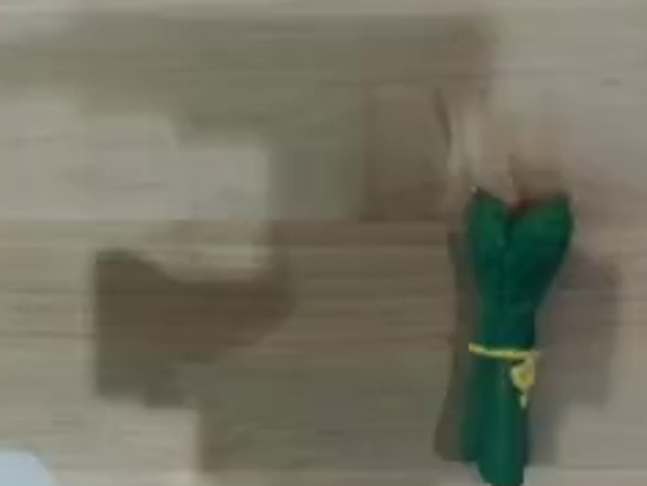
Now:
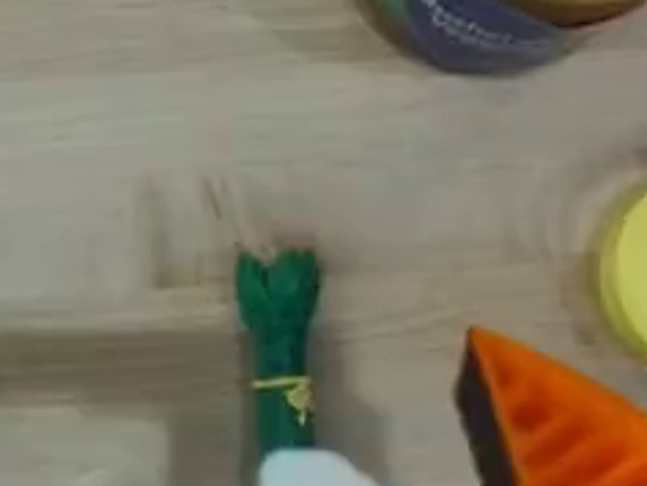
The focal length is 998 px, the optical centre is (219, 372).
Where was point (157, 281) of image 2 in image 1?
[364, 212]
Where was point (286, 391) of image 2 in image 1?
[511, 365]
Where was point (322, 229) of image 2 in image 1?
[572, 162]
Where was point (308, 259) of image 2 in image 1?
[556, 214]
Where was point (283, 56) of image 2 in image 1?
out of view
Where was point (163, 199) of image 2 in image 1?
[383, 109]
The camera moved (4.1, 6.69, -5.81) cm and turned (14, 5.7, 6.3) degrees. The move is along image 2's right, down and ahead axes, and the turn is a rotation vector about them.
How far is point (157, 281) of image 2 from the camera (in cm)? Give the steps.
Same point in image 1: (364, 212)
Lens distortion: small
Without the rotation = (364, 212) rotated by (-14, -5.7, -6.3) degrees = (258, 448)
Shift in y = 448 - 281 = 167 px
Pixels from centre = 448 - 372 = 76 px
Depth = (focal length · move down - pixels from centre · move ahead) / shift = (998 · 6.69 - 76 · (-5.81)) / 167 = (6676.62 - (-441.56)) / 167 = 7118.18 / 167 = 42.6 cm
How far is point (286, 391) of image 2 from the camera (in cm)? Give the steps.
Same point in image 1: (511, 365)
Lens distortion: small
Without the rotation = (511, 365) rotated by (-14, -5.7, -6.3) degrees = (422, 583)
Shift in y = 583 - 391 = 192 px
Pixels from centre = 583 - 372 = 211 px
Depth = (focal length · move down - pixels from centre · move ahead) / shift = (998 · 6.69 - 211 · (-5.81)) / 192 = (6676.62 - (-1225.91)) / 192 = 7902.53 / 192 = 41.2 cm
